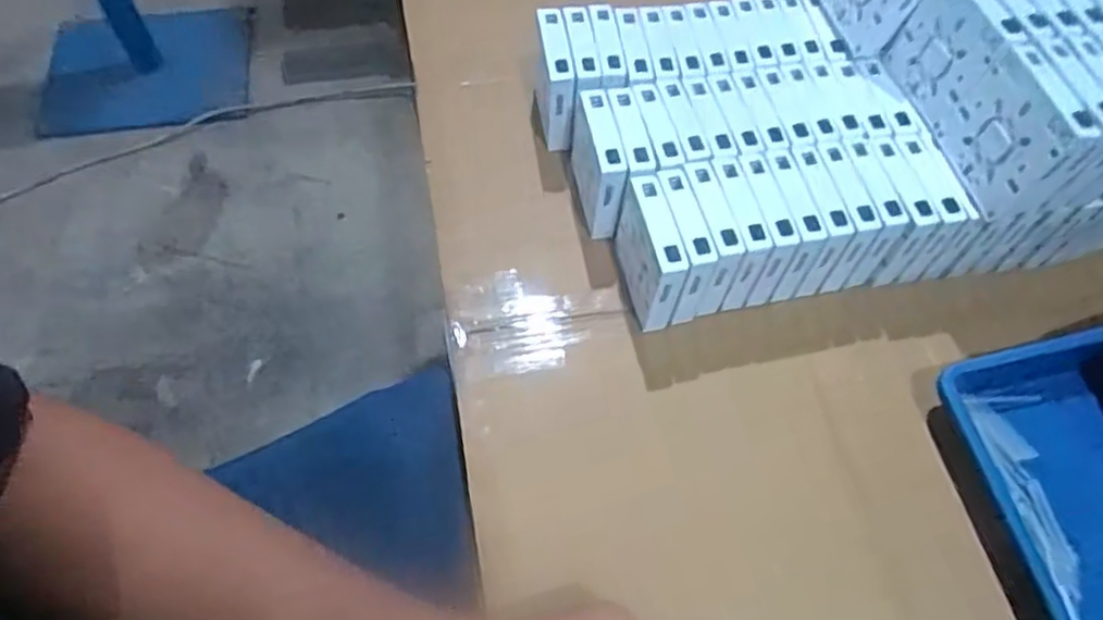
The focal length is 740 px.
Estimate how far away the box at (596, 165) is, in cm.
59.9
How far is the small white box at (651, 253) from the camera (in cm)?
56.1
